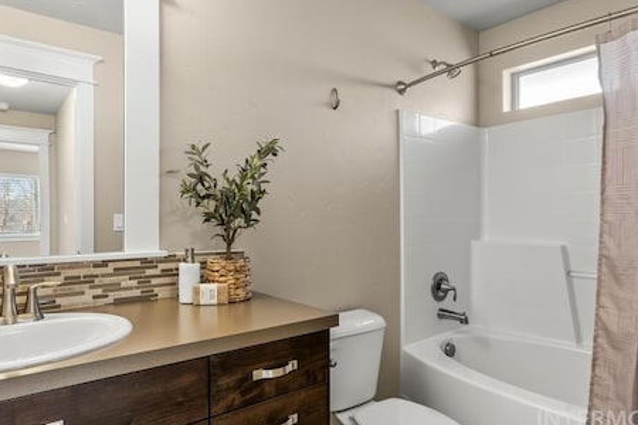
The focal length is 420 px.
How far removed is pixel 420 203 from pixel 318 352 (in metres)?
1.44

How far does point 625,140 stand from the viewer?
145cm

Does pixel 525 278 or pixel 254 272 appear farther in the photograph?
pixel 525 278

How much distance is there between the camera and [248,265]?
4.81 ft

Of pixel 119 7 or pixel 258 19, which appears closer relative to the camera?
pixel 119 7

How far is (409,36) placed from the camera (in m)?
2.40

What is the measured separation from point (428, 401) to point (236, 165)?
1.49 metres

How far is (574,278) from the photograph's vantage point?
2.46m

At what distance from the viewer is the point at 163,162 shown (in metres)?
1.47

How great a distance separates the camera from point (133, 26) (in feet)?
4.58

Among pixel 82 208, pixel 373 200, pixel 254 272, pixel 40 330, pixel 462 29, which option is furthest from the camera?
pixel 462 29

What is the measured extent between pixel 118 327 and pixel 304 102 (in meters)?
1.27

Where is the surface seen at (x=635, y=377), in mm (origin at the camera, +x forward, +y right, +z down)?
(1411, 999, 524)

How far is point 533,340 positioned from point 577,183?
931mm

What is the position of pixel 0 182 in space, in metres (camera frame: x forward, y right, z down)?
(1.17, -0.95, -0.09)

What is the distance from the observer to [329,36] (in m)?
2.01

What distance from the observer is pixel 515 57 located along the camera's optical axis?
2.78 m

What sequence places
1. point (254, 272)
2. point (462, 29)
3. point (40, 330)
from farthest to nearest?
point (462, 29), point (254, 272), point (40, 330)

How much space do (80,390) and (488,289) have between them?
2.48 metres

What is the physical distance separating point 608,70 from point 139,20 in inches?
63.9

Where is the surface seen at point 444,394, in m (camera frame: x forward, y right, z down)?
(2.02, 0.58, 0.86)

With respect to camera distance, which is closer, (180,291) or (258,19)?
(180,291)

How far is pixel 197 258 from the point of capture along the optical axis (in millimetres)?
1526
